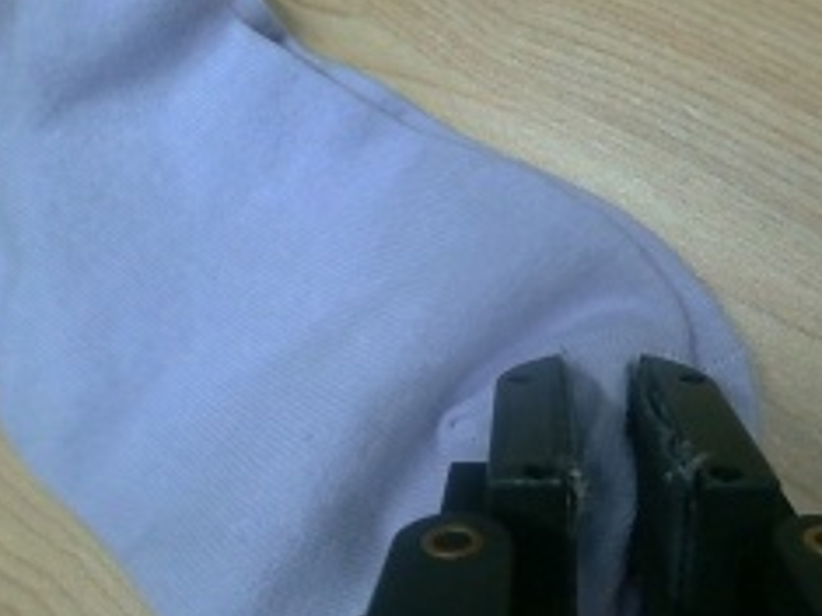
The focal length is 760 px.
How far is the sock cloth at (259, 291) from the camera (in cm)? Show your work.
Real span: about 8.6 cm
Opposite edges: (105, 540), (385, 88)
Apparent span = sqrt((385 - 105)^2 + (540 - 88)^2) = 532 px
Depth = focal length * real span / apparent span = 760 * 8.6 / 532 = 12.3 cm
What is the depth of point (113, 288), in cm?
12.4
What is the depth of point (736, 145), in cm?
12.6
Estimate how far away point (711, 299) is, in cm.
11.6
